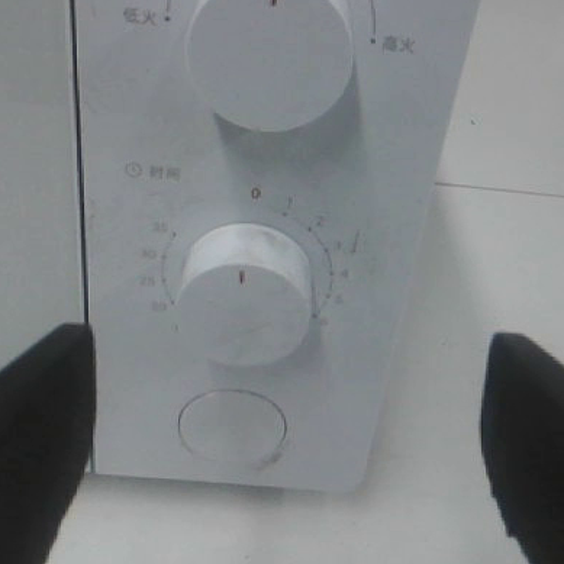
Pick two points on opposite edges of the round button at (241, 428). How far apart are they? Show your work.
Actual span ≈ 3.6 cm
Edges: (182, 411), (282, 441)
Span in the image = √((282 - 182)² + (441 - 411)²) = 104 px
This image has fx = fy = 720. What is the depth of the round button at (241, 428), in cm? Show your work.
Distance from the camera = focal length × actual span / span in the image = 720 × 3.6 / 104 = 24.9 cm
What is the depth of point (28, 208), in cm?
19.7
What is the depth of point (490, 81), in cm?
63.6
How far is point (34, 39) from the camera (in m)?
0.173
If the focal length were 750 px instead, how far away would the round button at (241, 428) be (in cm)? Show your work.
Distance from the camera = focal length × actual span / span in the image = 750 × 3.6 / 104 = 26.0 cm
